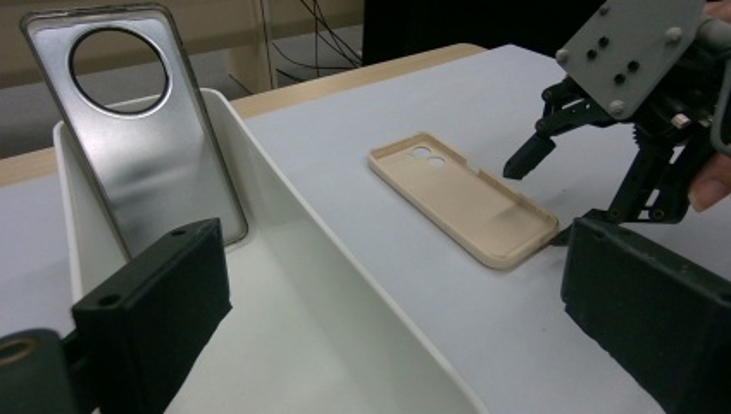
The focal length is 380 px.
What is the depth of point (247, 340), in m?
0.222
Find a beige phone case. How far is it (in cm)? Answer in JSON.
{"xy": [499, 225], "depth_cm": 31.0}
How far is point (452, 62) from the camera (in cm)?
57.4
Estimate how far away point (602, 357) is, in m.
0.225
